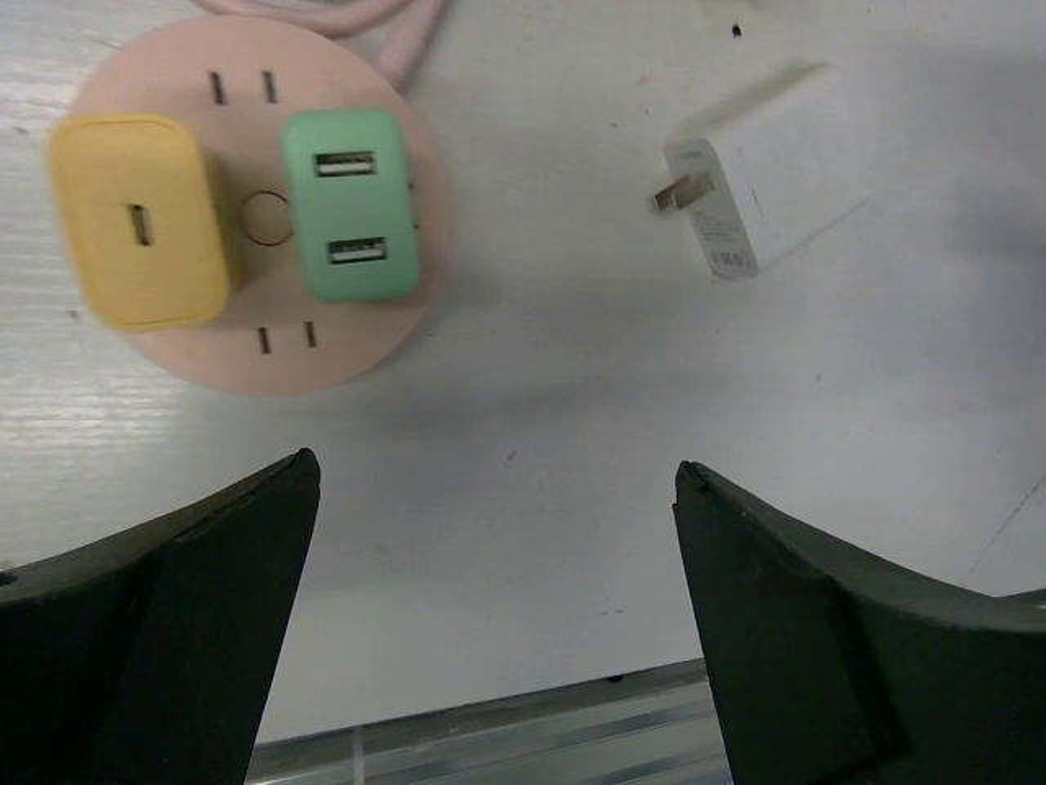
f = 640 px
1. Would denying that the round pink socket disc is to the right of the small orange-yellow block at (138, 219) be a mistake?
yes
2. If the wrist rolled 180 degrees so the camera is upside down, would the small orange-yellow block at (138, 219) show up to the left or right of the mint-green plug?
right
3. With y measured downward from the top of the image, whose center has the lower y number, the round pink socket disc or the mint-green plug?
the mint-green plug
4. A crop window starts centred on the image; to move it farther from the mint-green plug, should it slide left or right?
right
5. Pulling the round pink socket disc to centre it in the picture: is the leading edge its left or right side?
right
